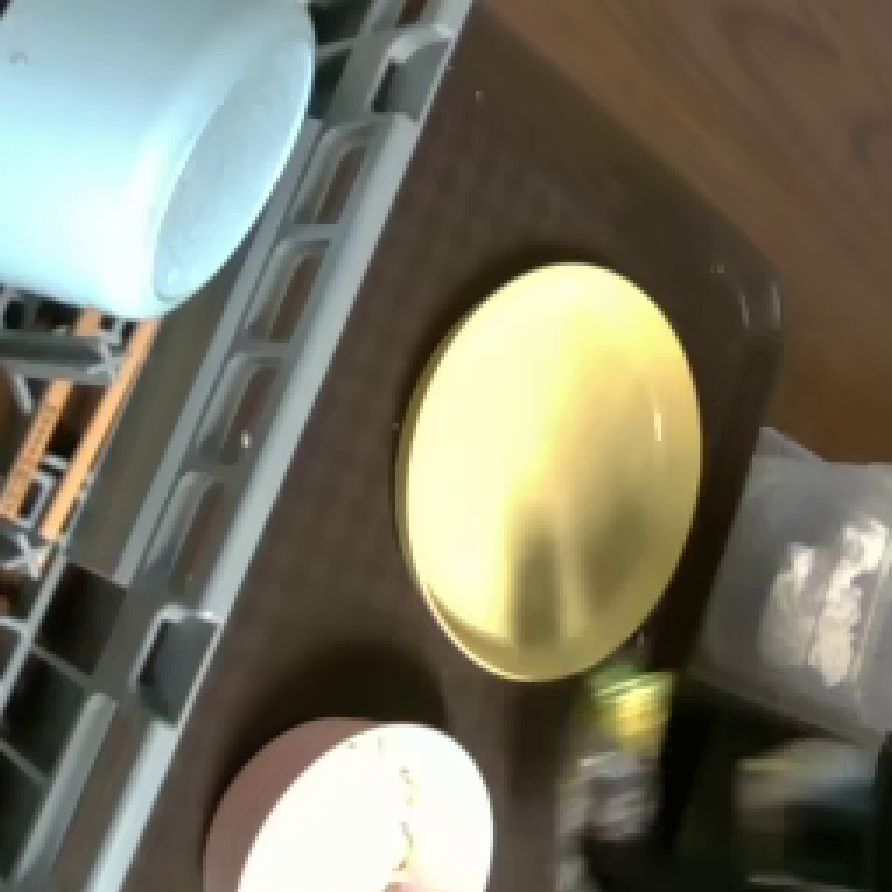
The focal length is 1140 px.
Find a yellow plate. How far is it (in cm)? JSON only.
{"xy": [550, 449], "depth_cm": 51.7}
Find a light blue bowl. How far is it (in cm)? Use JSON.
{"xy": [131, 120], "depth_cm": 26.3}
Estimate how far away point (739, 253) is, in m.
0.581
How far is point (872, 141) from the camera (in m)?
0.667
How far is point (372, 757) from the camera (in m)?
0.458
